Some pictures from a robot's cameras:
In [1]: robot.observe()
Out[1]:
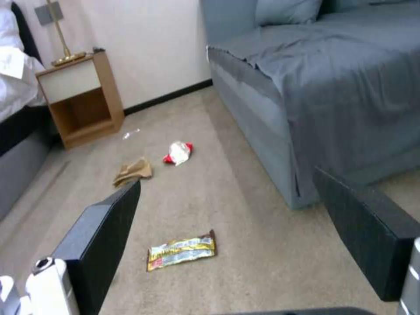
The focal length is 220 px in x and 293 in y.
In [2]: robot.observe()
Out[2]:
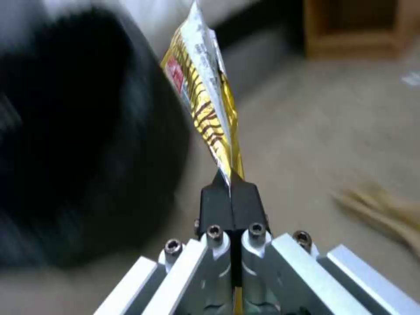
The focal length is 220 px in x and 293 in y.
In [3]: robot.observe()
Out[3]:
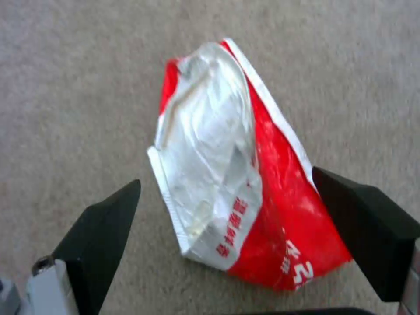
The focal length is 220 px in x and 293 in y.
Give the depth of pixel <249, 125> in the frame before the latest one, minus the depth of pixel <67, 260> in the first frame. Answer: 78.3 cm
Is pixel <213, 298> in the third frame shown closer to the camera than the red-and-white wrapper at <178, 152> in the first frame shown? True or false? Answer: true
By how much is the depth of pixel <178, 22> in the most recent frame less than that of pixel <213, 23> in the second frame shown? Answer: 62.6 cm
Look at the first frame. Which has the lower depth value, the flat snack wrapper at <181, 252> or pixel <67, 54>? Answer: the flat snack wrapper at <181, 252>
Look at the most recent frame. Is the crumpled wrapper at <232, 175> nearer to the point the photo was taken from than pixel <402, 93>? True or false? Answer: true
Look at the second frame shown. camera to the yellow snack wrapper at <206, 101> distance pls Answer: 13.6 cm
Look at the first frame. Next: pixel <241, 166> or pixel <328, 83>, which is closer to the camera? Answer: pixel <328, 83>
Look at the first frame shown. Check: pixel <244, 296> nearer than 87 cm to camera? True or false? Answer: true
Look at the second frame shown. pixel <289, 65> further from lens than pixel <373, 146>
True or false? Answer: true
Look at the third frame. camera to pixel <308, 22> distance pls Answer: 21.3 cm
